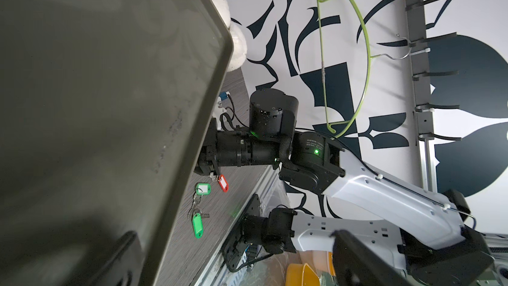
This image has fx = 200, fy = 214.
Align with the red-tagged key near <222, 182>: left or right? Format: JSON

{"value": "left"}

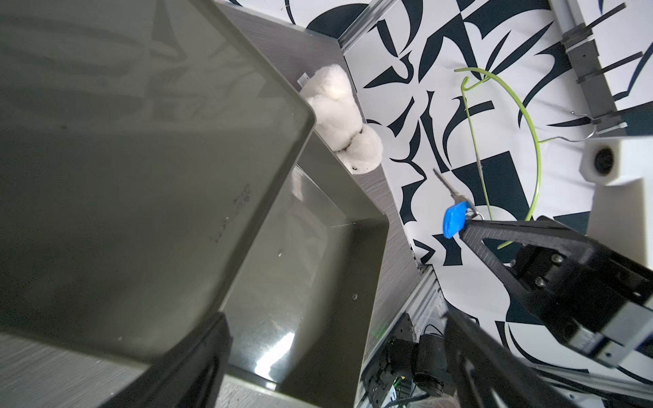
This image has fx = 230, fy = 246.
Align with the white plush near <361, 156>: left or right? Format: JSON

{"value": "right"}

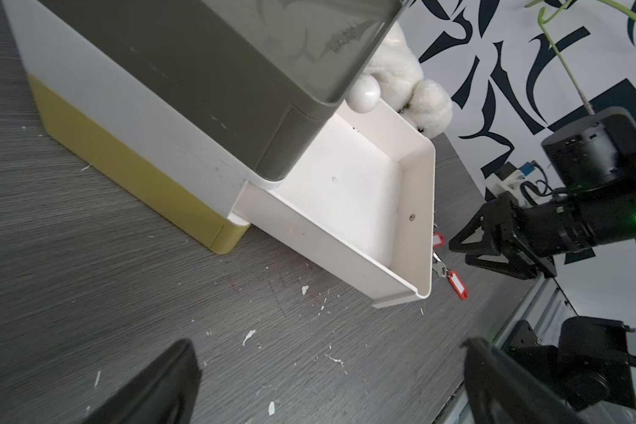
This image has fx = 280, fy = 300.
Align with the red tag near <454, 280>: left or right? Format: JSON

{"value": "right"}

